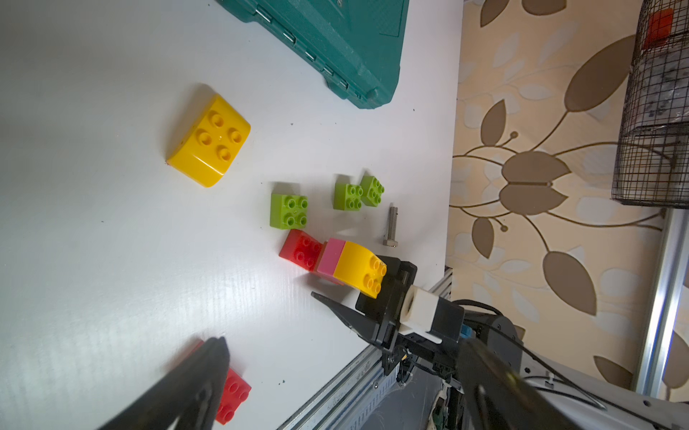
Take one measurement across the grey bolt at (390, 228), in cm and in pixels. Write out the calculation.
Actual size: about 6.3 cm
Endpoints: (390, 207), (390, 246)
Apparent size = 246 - 207 = 39 px
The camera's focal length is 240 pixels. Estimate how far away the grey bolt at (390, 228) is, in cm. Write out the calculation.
Depth = focal length * actual size / apparent size = 240 * 6.3 / 39 = 38.8 cm
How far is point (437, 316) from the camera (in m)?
0.227
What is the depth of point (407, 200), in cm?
46.3
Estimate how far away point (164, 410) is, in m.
0.064
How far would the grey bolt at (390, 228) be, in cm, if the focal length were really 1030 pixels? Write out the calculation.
Depth = focal length * actual size / apparent size = 1030 * 6.3 / 39 = 166.4 cm
